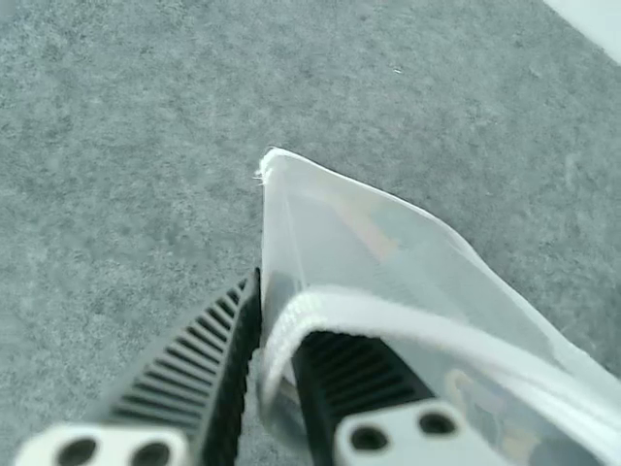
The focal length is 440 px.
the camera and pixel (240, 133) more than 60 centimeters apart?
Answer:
no
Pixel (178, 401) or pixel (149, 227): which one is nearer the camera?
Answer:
pixel (178, 401)
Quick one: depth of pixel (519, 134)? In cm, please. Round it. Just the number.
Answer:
31
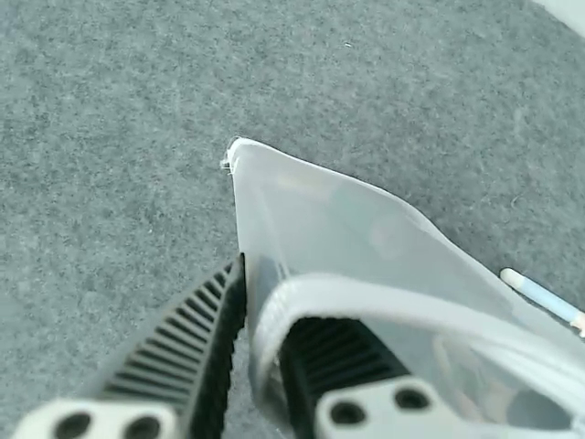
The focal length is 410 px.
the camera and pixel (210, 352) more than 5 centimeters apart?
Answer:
yes
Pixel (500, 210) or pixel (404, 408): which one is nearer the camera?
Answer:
pixel (404, 408)
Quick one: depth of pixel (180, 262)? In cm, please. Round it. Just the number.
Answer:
26
